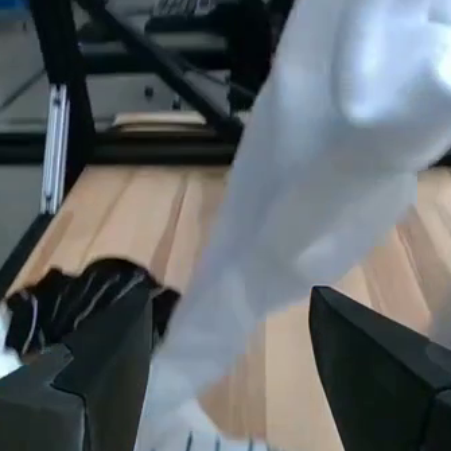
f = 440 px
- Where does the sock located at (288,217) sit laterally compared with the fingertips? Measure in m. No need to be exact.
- right: 0.02 meters
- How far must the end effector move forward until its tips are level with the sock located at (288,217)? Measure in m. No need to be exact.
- 0.02 meters
